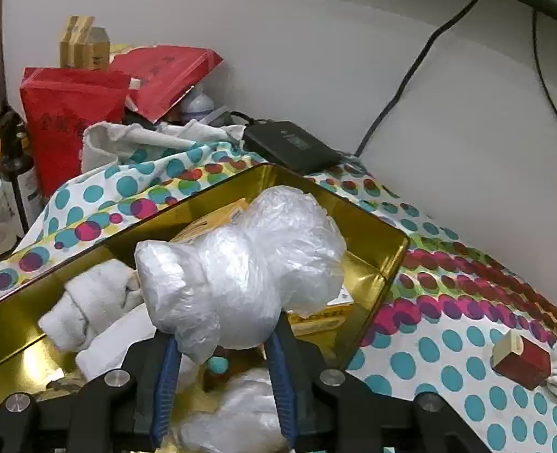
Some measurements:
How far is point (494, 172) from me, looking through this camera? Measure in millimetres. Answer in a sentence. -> Point (494, 172) has a depth from the camera of 359 mm.
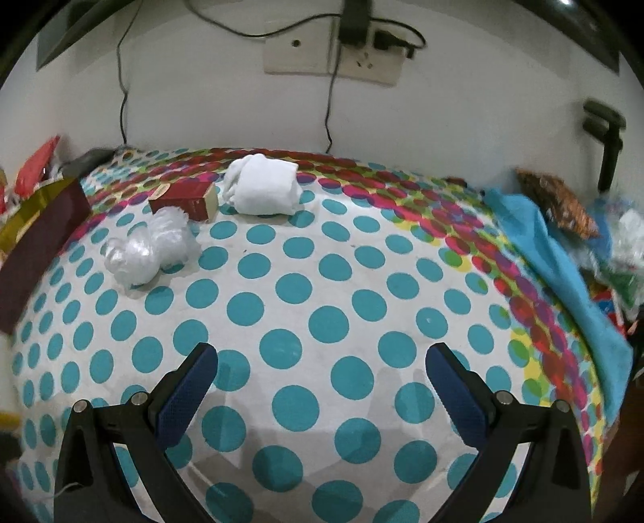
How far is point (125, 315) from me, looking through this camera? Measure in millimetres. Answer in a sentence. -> Point (125, 315) has a depth from the camera of 133 mm.
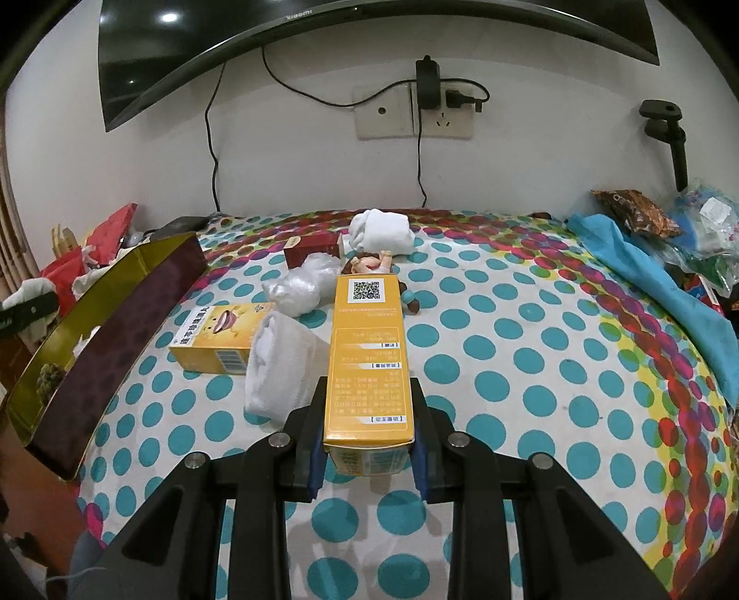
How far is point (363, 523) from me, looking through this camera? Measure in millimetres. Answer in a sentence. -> Point (363, 523) has a depth from the camera of 113 mm.
